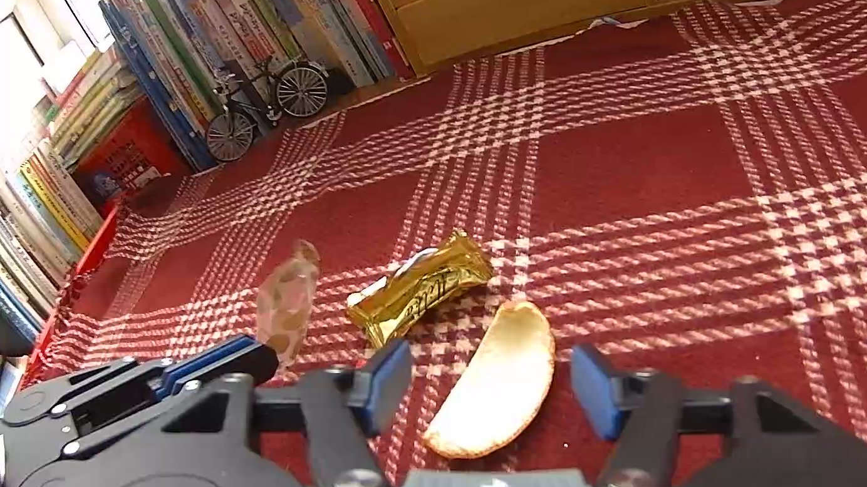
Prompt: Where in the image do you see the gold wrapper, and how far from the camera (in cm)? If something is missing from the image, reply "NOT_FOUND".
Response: (420, 298), 22.1 cm

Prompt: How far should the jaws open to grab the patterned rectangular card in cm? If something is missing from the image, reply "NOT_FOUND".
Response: NOT_FOUND

